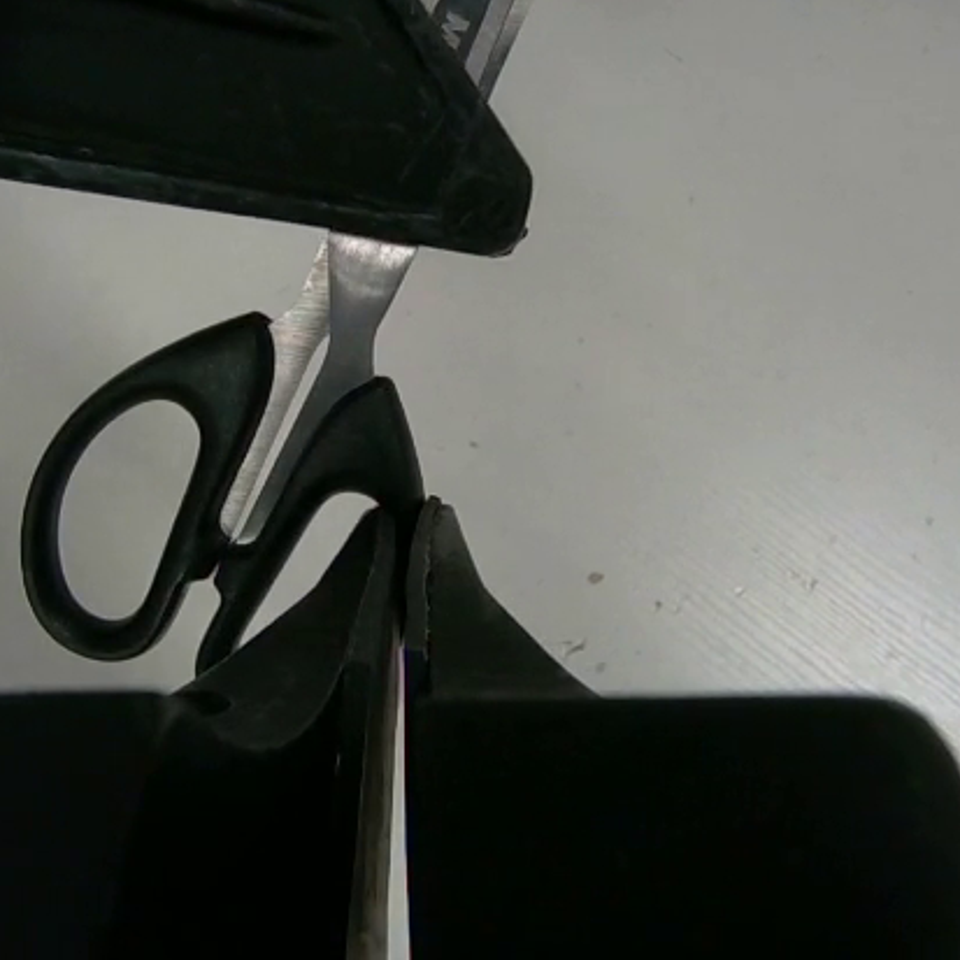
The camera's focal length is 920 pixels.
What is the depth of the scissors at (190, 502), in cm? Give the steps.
True size ≈ 6.9 cm
Edge pixels: (35, 615), (373, 369)
Size in pixels = sqrt((373 - 35)^2 + (615 - 369)^2) = 418 px
Distance from the camera = focal length * true size / size in pixels = 920 * 6.9 / 418 = 15.2 cm
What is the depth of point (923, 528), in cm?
33.8
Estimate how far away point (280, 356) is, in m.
0.143
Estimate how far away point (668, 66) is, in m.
0.431
